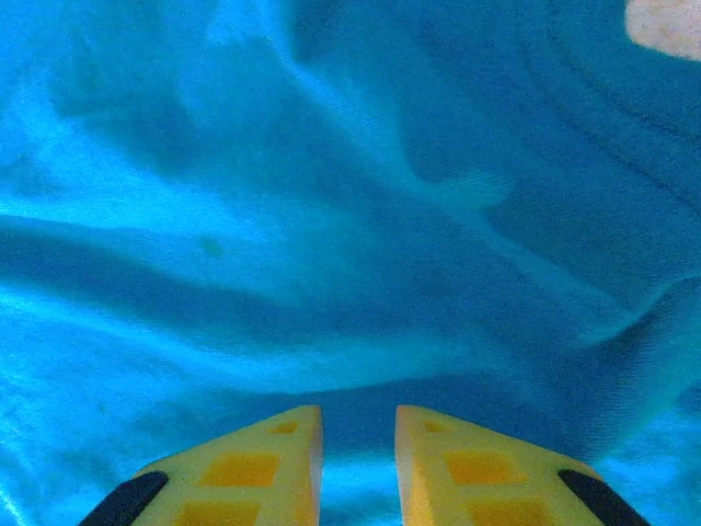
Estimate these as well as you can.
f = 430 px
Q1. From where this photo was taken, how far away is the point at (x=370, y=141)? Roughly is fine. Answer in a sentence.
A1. The point at (x=370, y=141) sits about 4 inches away.

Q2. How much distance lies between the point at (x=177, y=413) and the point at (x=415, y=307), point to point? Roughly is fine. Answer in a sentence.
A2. That's roughly 4 inches.

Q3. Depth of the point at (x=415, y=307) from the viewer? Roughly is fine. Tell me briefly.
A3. Around 5 inches.

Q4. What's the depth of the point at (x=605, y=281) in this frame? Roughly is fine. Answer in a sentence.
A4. It's about 4 inches away.

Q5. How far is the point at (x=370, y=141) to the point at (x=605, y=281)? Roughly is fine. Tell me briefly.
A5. Estimated: 3 inches.

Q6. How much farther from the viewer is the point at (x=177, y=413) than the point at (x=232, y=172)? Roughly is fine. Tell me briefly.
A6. Just about 1 inch.

